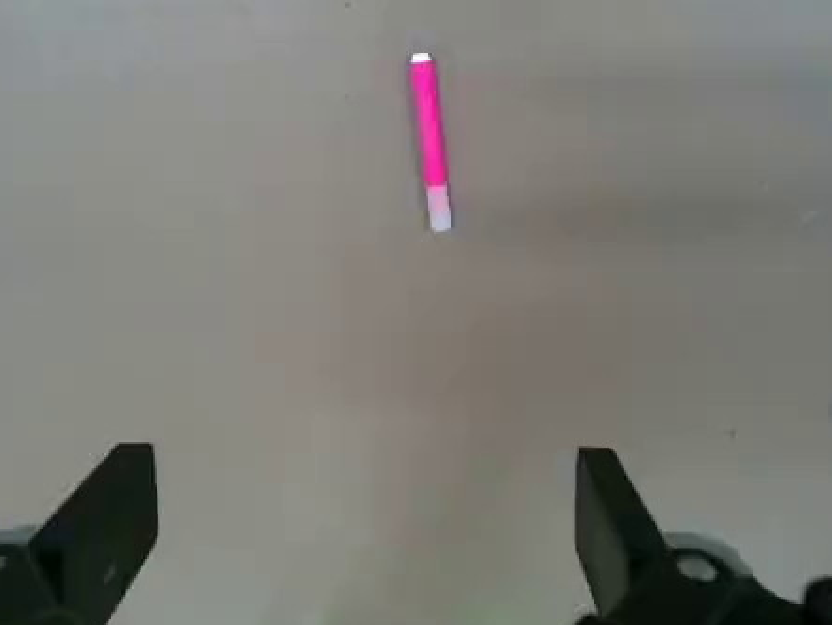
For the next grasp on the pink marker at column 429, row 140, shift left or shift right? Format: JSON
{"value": "right"}
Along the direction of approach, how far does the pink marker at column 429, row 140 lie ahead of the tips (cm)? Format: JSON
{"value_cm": 39.4}
